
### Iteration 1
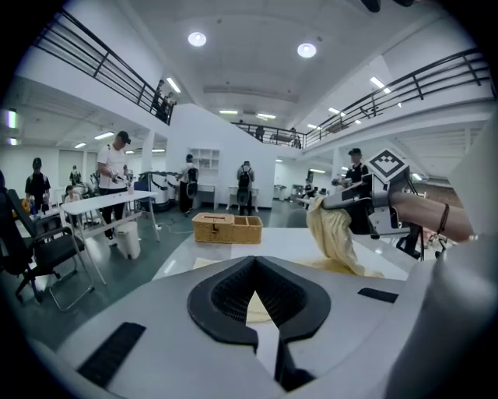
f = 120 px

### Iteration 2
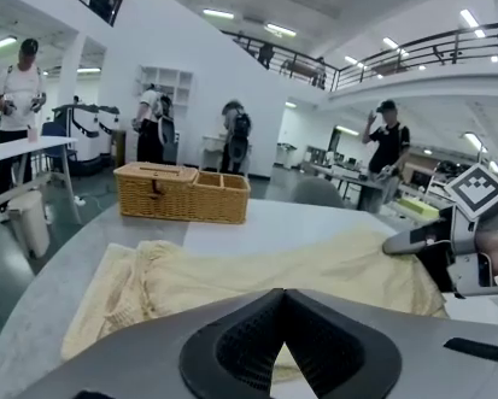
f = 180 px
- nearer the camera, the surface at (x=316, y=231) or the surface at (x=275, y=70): The surface at (x=316, y=231).
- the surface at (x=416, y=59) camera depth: 212 cm.
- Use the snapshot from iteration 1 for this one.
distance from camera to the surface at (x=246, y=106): 652 cm.
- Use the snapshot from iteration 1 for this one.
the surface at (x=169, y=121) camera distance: 341 cm.
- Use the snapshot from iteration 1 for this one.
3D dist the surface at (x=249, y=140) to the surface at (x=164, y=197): 316 cm.
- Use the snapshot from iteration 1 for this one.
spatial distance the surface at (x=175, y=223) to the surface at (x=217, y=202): 174 cm.
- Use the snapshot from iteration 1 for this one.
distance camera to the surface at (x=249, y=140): 375 cm.
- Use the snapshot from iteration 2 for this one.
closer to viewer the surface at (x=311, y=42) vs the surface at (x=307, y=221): The surface at (x=307, y=221).
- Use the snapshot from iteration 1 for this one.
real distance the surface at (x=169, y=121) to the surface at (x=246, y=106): 516 cm.
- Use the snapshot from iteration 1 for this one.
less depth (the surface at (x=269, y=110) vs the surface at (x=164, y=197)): The surface at (x=164, y=197).
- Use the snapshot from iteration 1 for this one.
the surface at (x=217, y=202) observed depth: 379 cm.
